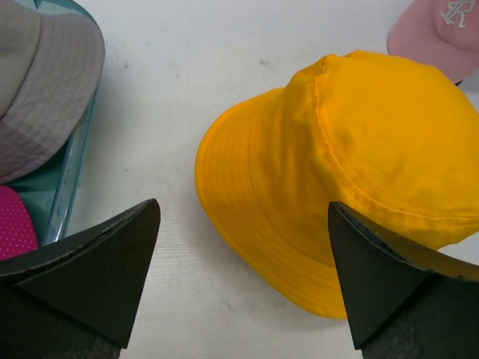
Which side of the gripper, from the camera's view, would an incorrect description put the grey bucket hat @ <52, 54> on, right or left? right
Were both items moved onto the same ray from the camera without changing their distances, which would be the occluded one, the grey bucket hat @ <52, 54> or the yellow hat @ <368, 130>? the grey bucket hat
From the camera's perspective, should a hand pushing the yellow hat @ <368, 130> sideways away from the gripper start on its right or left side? left
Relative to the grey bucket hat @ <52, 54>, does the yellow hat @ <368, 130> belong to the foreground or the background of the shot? the foreground
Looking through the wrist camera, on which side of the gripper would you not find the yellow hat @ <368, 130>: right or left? left
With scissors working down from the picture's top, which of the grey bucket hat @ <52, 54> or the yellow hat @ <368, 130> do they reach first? the grey bucket hat
